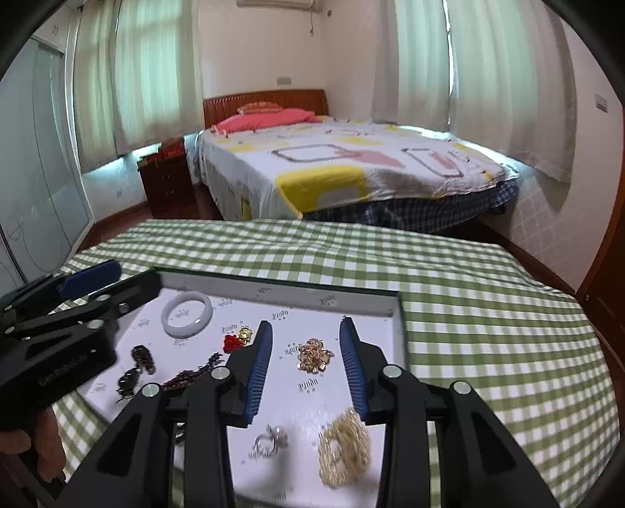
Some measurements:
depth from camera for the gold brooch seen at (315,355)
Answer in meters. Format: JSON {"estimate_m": 0.219}
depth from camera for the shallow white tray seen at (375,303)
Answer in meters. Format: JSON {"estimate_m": 0.245}
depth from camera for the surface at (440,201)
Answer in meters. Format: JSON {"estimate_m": 0.678}
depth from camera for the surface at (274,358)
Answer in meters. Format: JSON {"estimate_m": 0.219}
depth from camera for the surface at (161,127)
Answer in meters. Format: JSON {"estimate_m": 1.652}
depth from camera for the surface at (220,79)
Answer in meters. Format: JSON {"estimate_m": 1.709}
